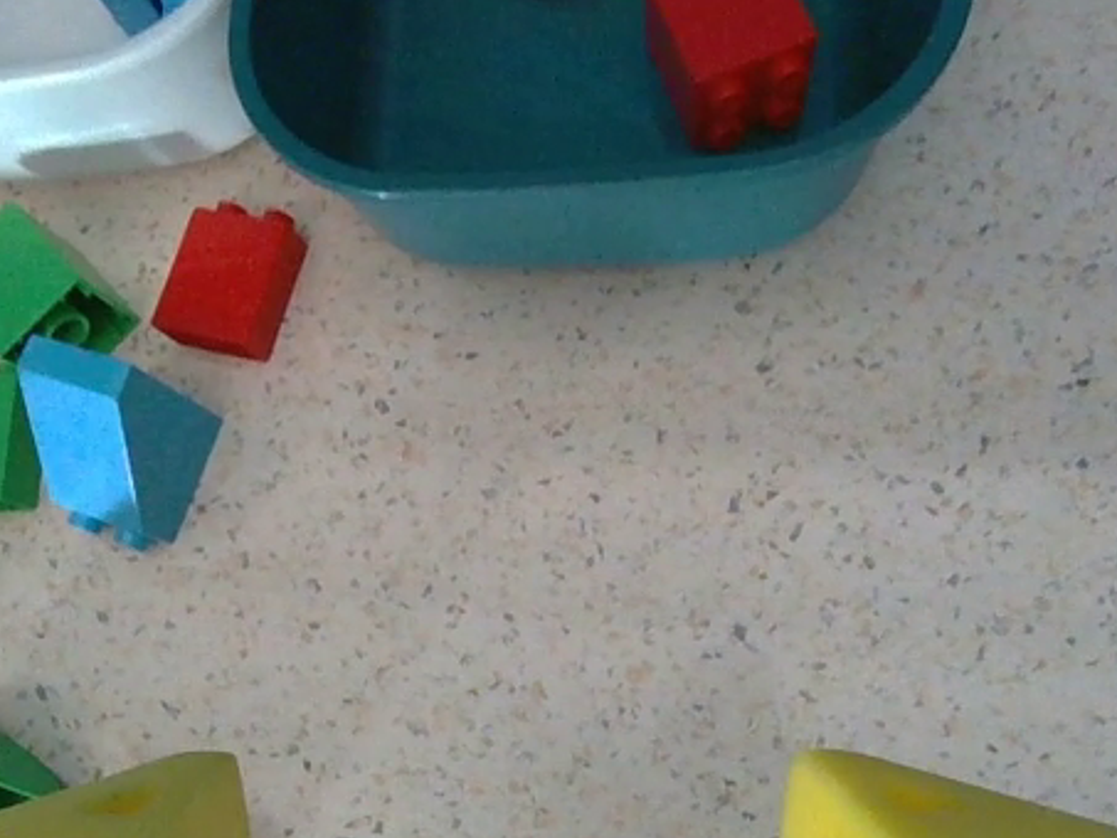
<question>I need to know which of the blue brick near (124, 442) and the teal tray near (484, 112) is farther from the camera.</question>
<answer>The teal tray</answer>
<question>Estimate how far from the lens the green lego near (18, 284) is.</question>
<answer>~26.7 cm</answer>
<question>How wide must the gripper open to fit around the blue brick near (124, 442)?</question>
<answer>~4.7 cm</answer>
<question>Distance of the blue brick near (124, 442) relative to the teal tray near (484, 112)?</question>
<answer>~13.8 cm</answer>
